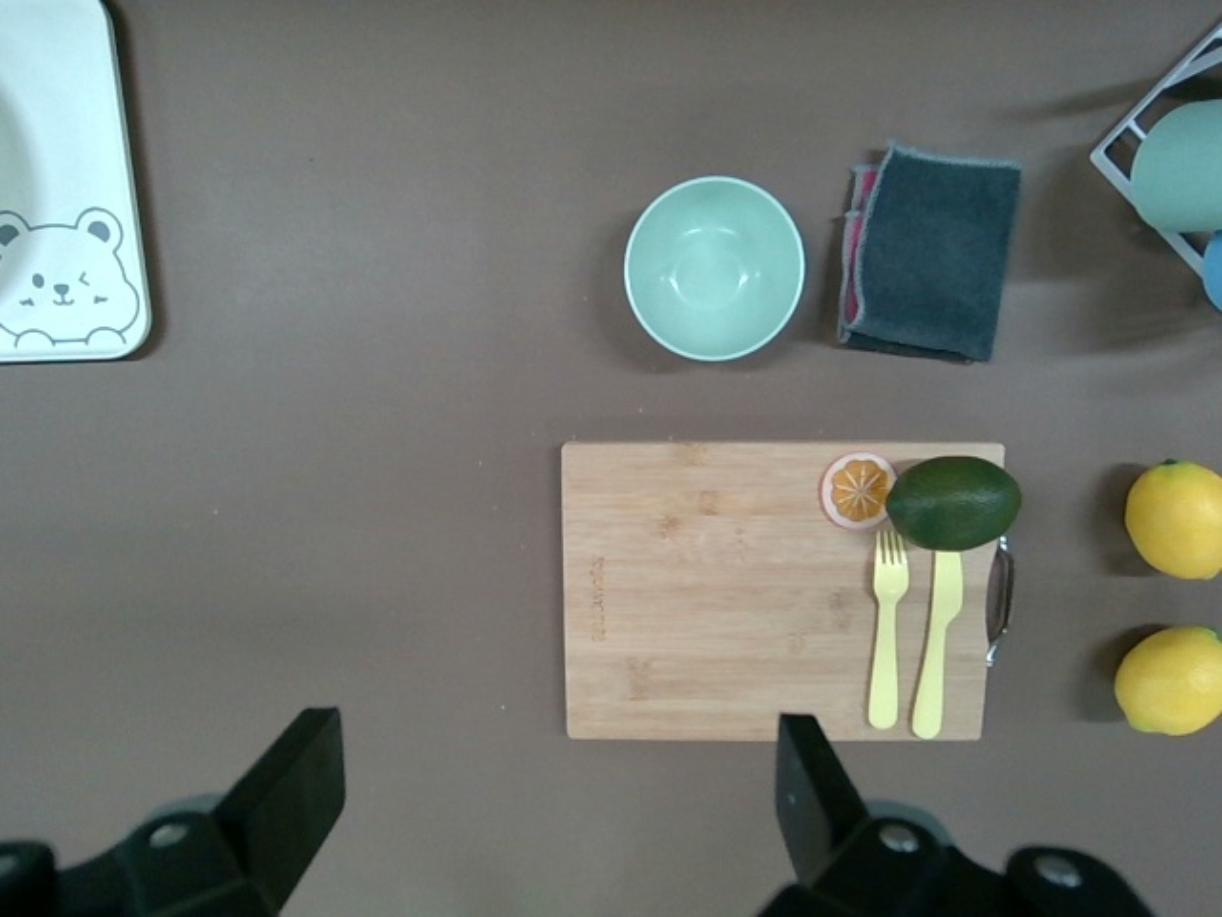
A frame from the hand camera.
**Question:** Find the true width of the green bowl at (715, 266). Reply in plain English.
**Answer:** A grasp on the green bowl at (715, 266) requires a jaw opening of about 12.0 cm.

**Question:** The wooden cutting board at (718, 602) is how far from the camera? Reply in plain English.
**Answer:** Along the camera's viewing axis, the wooden cutting board at (718, 602) is 57.0 cm out.

